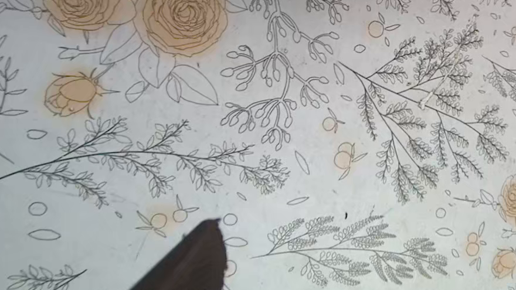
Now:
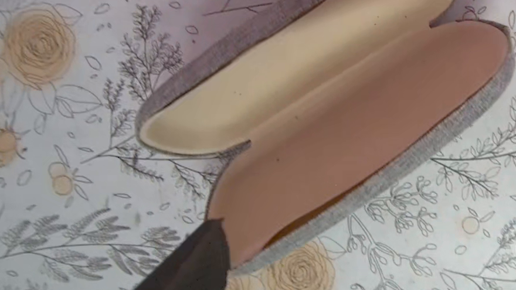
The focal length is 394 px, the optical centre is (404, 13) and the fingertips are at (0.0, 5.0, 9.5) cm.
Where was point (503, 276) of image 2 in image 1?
[388, 85]
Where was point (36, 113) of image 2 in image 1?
out of view
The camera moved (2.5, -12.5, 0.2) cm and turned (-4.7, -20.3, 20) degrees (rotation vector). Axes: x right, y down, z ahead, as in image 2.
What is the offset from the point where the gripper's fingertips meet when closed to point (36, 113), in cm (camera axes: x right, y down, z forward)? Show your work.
In image 1: out of view, so can't triangulate
Depth by eye ≈ 21.4 cm
Right of the camera ≈ -20.0 cm
Down from the camera ≈ 5.0 cm
Offset = (right, down, depth) - fingertips = (-20.0, 5.0, 21.4) - (0.0, 5.0, 9.5) = (-20.0, 0.0, 11.9) cm
Between the fingers? no
